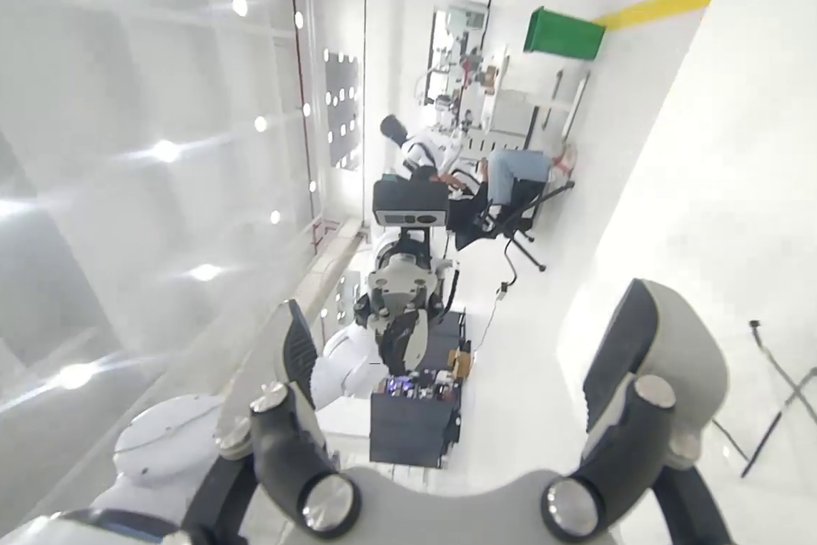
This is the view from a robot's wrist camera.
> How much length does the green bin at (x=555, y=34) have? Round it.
approx. 0.5m
